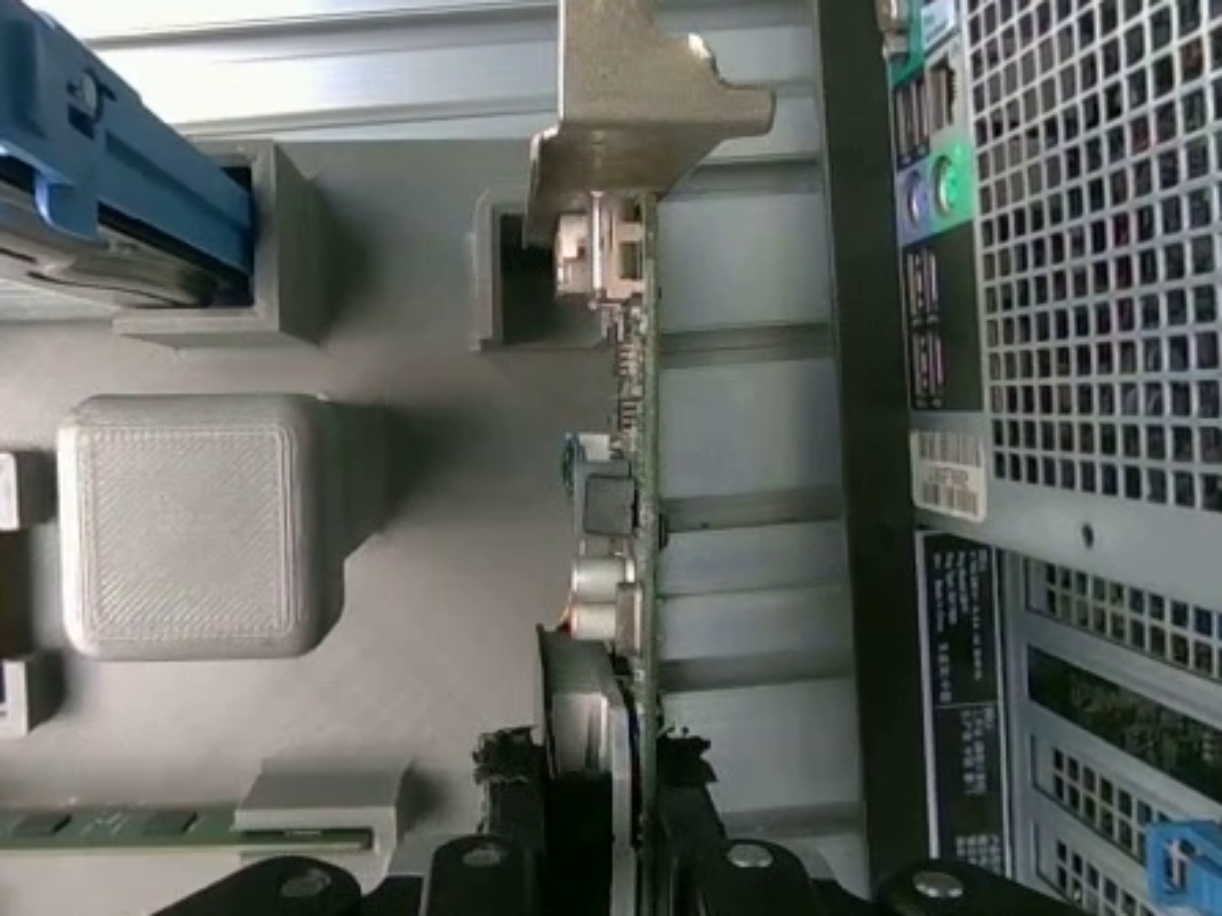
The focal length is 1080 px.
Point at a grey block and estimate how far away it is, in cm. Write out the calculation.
Pixel: (211, 561)
Edge pixels: (218, 397), (224, 657)
Apparent size = sqrt((224 - 218)**2 + (657 - 397)**2) = 260 px
Physical size ~ 2.8 cm
Depth = focal length * physical size / apparent size = 1080 * 2.8 / 260 = 11.6 cm
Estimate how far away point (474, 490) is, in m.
0.256
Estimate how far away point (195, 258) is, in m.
0.189
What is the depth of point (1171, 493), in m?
0.150
